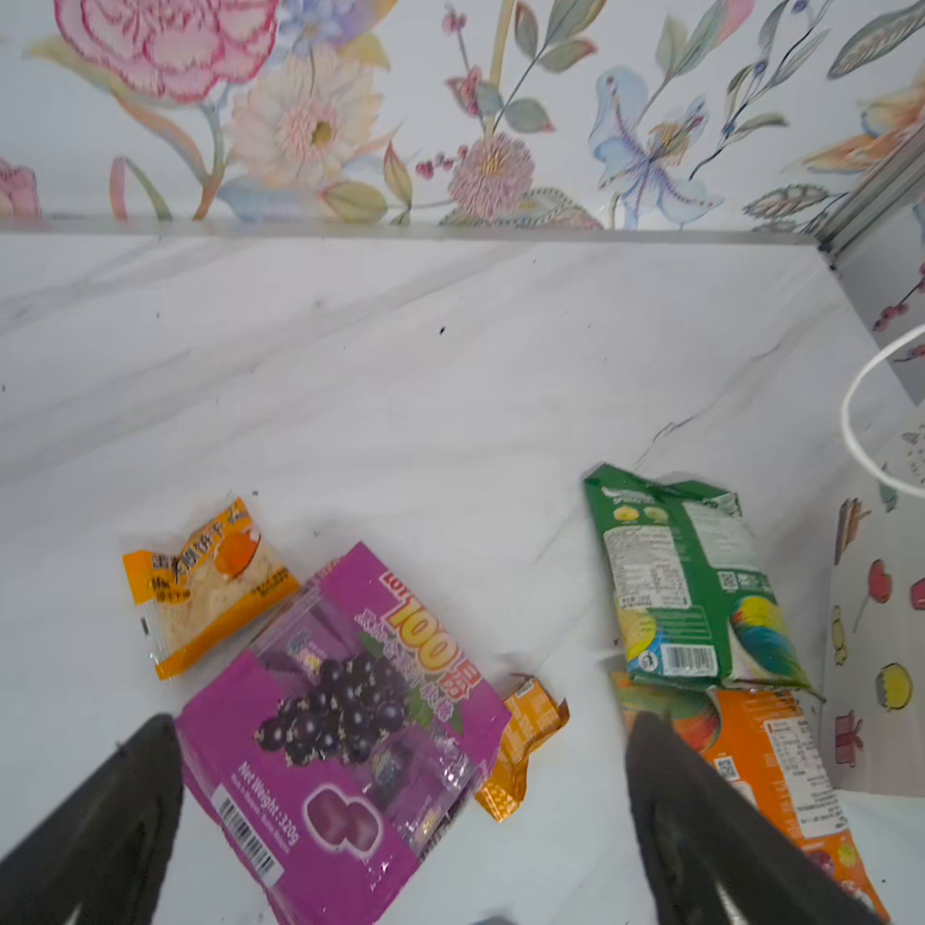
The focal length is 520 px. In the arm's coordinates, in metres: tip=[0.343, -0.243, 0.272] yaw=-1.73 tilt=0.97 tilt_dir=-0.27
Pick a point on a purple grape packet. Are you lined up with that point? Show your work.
Purple grape packet: at (338, 721)
Going straight down, the gripper lands at: (337, 751)
Gap right in the picture ≈ 0.000 m
Gap up in the picture ≈ 0.013 m
Picture right, in the arm's axes = (cos(yaw), sin(yaw)) = (cos(-1.73), sin(-1.73)) = (-0.159, -0.987)
Picture up, in the arm's axes = (-sin(yaw), cos(yaw)) = (0.987, -0.159)
Move = gap right × picture right + gap up × picture up = 0.000 × (-0.159, -0.987) + 0.013 × (0.987, -0.159) = (0.013, -0.002) m
Goal = tip + move = (0.343, -0.243) + (0.013, -0.002) = (0.356, -0.245) m
Distance to move = √(0.013² + (-0.002)²) = 0.013 m
Lined up (within 0.02 m)? 0.013 < 0.02, so yes
